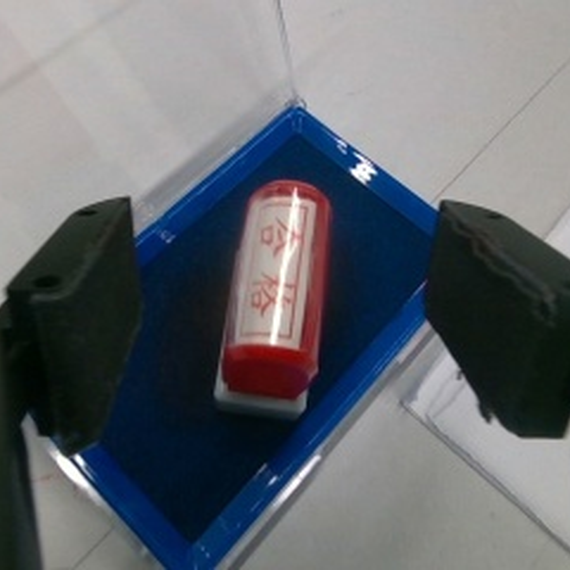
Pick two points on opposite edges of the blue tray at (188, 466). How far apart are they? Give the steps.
Actual size ≈ 13.1 cm
Edge pixels: (102, 492), (376, 168)
Apparent size = √((376 - 102)² + (492 - 168)²) = 424 px
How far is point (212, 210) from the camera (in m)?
0.167
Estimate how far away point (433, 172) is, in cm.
19.3
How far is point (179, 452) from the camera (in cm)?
13.9
